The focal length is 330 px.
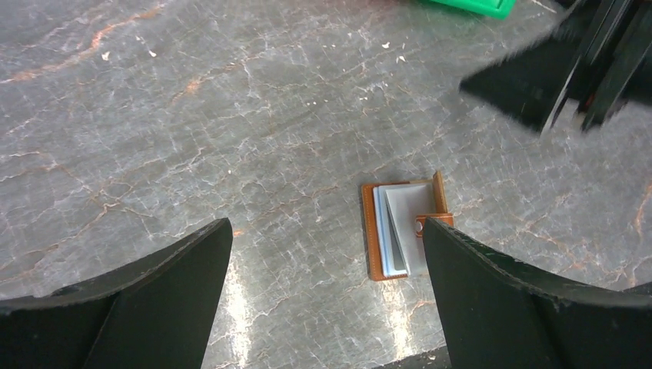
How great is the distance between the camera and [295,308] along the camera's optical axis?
337 mm

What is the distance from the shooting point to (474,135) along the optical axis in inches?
15.77

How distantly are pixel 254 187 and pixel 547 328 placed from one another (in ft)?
1.031

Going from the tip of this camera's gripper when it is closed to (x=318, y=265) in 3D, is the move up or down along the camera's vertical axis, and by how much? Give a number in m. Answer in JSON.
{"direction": "down", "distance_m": 0.065}

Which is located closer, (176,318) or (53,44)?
(176,318)

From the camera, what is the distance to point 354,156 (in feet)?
1.228

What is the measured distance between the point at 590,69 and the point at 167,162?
361 millimetres

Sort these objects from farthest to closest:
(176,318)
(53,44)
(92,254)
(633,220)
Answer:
(633,220)
(53,44)
(92,254)
(176,318)

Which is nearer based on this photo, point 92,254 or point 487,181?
point 92,254

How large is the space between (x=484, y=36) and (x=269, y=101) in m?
0.290

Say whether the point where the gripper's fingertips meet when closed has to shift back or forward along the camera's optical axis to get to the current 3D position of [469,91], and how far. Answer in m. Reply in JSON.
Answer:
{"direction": "forward", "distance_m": 0.115}

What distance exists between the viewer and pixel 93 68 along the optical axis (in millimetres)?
350

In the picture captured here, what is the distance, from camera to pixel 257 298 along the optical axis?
33.4 cm

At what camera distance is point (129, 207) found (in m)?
0.331

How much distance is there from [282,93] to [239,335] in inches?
10.17

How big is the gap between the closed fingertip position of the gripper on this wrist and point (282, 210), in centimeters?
20.9

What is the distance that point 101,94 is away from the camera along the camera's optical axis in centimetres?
34.7

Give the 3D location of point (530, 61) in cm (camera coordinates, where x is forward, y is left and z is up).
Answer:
(22.5, -13.6, 8.5)

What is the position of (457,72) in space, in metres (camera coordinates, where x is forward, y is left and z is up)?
(0.412, -0.156, 0.141)

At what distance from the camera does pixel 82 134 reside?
0.337 metres

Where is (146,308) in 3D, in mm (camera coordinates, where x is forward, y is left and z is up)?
(80, 45, -30)

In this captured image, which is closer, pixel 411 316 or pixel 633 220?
pixel 411 316

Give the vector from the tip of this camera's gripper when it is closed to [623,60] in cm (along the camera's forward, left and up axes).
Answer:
(4.1, -17.0, 9.1)

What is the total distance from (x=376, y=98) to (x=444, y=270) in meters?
0.301

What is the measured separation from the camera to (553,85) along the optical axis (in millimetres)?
218

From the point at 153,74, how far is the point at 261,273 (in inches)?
9.54

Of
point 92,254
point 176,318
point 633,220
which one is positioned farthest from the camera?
point 633,220
